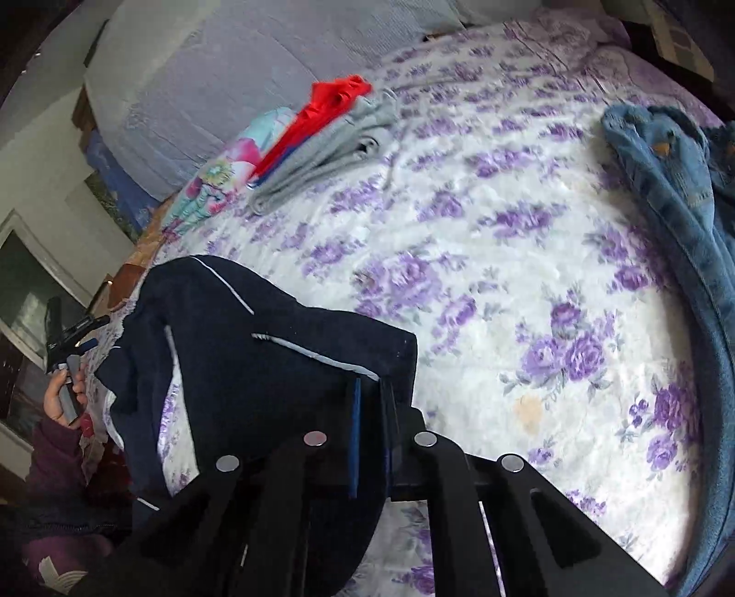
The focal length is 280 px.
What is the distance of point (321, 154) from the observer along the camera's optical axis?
1.153 ft

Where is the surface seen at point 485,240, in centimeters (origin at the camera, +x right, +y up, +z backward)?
(7.6, 4.7, -17.0)

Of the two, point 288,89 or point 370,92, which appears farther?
point 288,89

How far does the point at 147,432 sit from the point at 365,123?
0.463m

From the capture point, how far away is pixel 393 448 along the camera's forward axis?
0.245 ft

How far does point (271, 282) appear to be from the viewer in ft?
0.853

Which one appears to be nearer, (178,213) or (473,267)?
(473,267)

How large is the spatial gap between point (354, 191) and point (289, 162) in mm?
145

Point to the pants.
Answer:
(256,349)

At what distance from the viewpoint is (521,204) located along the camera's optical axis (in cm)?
17.3

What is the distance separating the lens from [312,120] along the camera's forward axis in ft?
1.059

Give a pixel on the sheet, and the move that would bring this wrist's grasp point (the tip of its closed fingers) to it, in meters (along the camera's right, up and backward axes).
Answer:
(504, 257), offset (0.080, 0.070, -0.025)

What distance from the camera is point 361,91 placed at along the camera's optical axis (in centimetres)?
32.9

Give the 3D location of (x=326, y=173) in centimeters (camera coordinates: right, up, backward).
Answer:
(-6.2, 19.9, -36.7)

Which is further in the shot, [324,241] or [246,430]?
[324,241]

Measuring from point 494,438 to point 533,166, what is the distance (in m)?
0.217

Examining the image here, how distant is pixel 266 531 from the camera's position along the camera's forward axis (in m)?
0.043

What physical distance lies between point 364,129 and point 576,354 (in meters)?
0.369

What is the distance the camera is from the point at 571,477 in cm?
7.5
